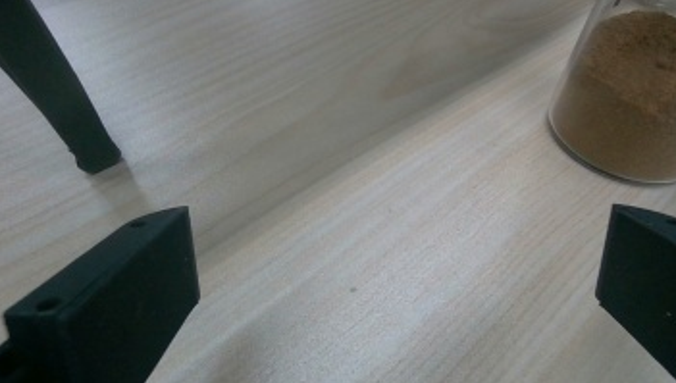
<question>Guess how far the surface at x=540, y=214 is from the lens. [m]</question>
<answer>The depth is 0.161 m.</answer>
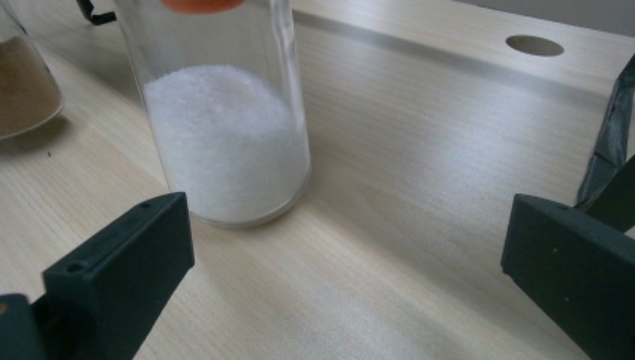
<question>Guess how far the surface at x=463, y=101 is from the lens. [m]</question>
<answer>The depth is 0.268 m.</answer>
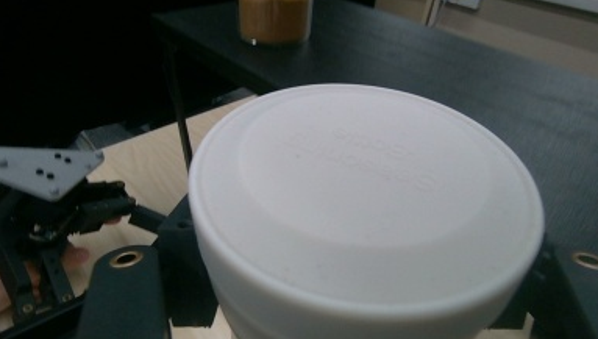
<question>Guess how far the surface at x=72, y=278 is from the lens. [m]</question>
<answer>The depth is 0.340 m.</answer>
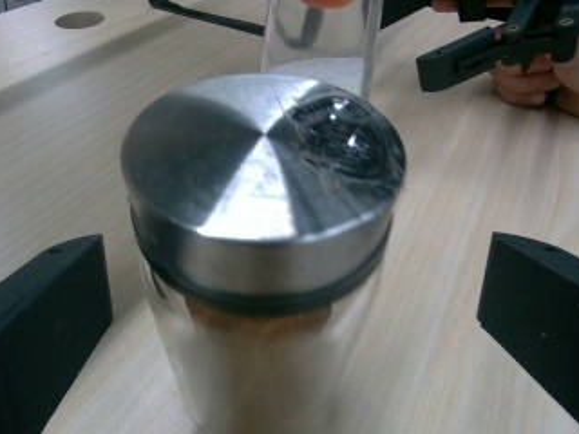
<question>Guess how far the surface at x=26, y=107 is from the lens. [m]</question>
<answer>The depth is 0.287 m.</answer>
